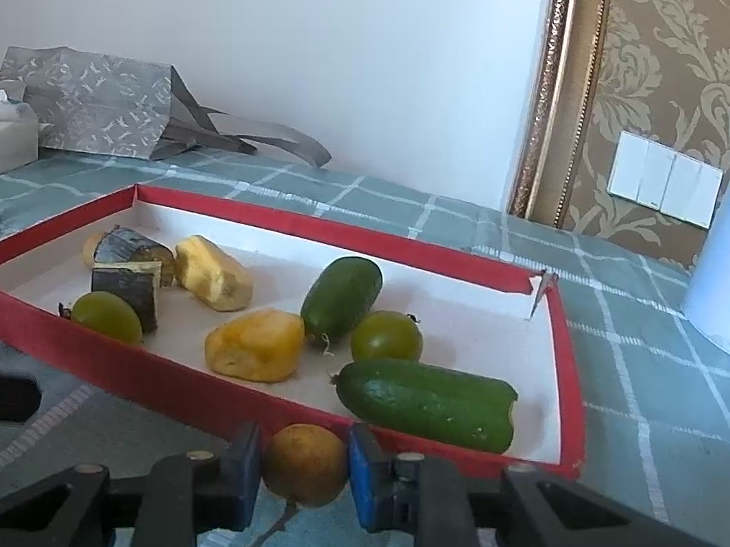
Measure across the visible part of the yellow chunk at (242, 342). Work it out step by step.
Actual size ~ 4.5 cm
Endpoints: (206, 338), (303, 350)
Size in the image = sqrt((303 - 206)**2 + (350 - 338)**2) = 98 px
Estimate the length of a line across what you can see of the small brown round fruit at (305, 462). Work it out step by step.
Actual size ~ 2.2 cm
Endpoints: (305, 423), (305, 507)
Size in the image = 507 - 423 = 84 px
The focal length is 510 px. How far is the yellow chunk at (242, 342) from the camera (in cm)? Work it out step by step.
Distance from the camera = focal length * actual size / size in the image = 510 * 4.5 / 98 = 23.4 cm
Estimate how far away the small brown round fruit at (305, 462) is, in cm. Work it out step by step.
Distance from the camera = focal length * actual size / size in the image = 510 * 2.2 / 84 = 13.4 cm
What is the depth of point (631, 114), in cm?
54.5
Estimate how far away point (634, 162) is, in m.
0.566
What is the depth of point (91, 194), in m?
0.452
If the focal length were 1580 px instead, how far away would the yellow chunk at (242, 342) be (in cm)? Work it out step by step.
Distance from the camera = focal length * actual size / size in the image = 1580 * 4.5 / 98 = 72.6 cm
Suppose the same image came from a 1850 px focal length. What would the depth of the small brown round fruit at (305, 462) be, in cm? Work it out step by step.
Distance from the camera = focal length * actual size / size in the image = 1850 * 2.2 / 84 = 48.5 cm
